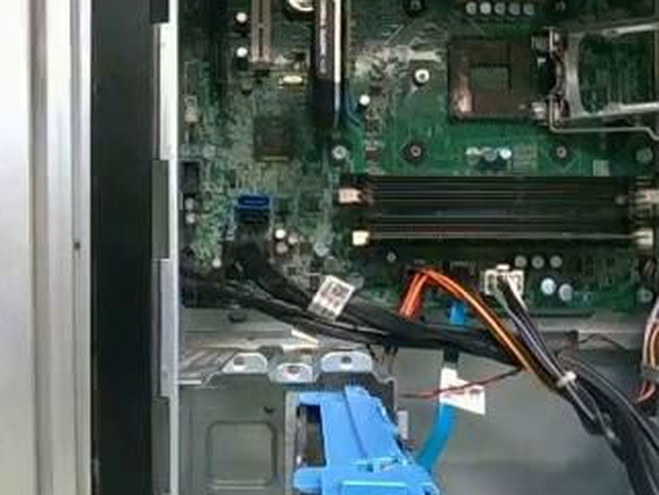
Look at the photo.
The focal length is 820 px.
- the spot at pixel (251,257) depth value: 0.405 m.
- the spot at pixel (549,95) z-depth: 0.418 m.
- 3D distance between the spot at pixel (362,292) and the spot at pixel (549,95): 0.137 m.
- straight-line distance the spot at pixel (440,286) to the spot at pixel (115,397): 0.177 m.
